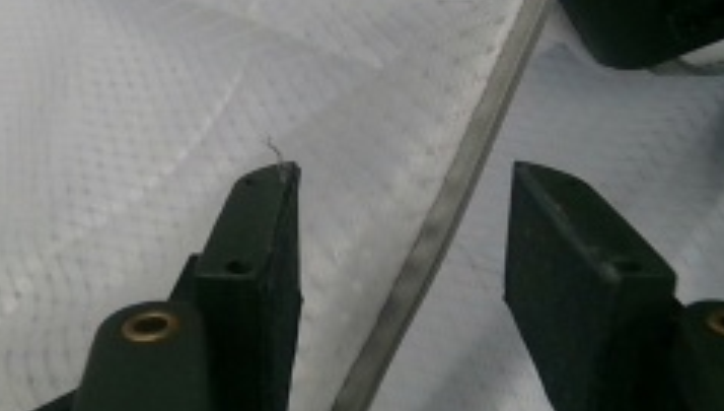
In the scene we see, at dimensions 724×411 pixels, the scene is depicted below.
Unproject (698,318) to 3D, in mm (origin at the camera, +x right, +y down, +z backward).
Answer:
(35, 12, -71)

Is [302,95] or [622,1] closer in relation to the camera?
[622,1]

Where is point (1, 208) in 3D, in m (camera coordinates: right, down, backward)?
(-0.123, 0.001, -0.220)

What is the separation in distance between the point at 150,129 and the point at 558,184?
0.175 meters

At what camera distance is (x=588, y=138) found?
0.709 ft

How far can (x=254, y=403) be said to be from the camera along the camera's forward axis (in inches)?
2.97

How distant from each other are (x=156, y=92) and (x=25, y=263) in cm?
7.8

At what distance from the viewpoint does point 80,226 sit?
0.695 ft

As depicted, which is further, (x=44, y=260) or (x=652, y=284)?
(x=44, y=260)

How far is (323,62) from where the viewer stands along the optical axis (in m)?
0.246

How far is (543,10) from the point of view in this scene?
127 mm

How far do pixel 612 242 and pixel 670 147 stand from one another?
0.149 metres

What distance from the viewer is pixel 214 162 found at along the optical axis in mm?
223

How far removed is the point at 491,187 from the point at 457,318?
4.6cm

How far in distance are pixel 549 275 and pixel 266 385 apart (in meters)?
0.039

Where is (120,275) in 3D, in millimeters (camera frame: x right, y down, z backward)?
(-74, 21, -200)

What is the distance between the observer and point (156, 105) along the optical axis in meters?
0.241

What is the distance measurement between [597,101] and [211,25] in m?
0.151

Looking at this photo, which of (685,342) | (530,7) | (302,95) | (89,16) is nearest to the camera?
(685,342)

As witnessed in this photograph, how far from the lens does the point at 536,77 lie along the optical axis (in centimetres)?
23.2

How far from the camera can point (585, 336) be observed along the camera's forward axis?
7.7 cm

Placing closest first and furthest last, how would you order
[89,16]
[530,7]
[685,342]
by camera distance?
[685,342] < [530,7] < [89,16]

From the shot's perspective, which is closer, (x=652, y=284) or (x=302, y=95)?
(x=652, y=284)
